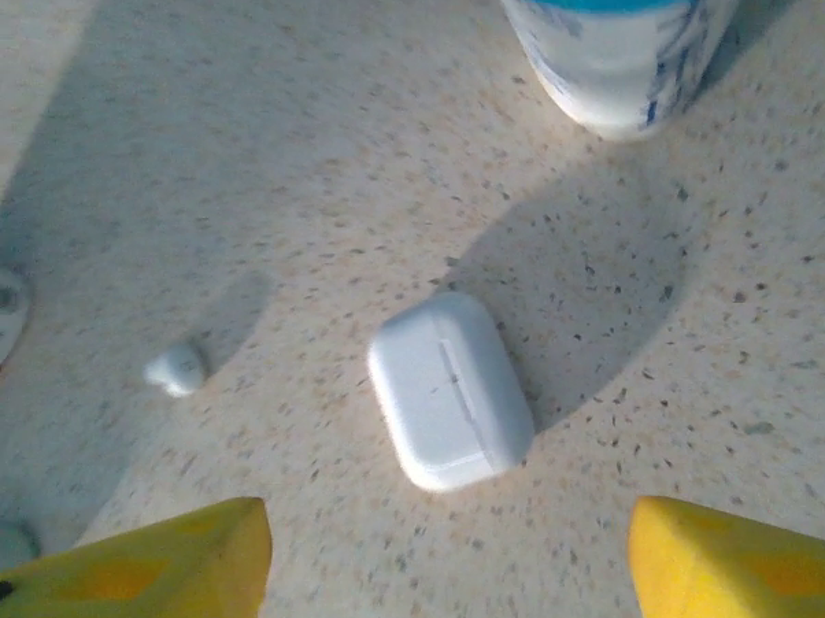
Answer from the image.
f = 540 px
To center the blue-topped white cup located at (624, 54) on the gripper's axis, what sideways and vertical motion is required? Measure in centimetres.
3.9 cm right / 7.4 cm up
How far is the fingertip position from the shut white charging case located at (451, 389)? Measure in centimetres.
7.1 cm
Would the gripper still be short of the blue-topped white cup located at (624, 54) after advancing 3 cm in the direction it points? (Y/N)
Y
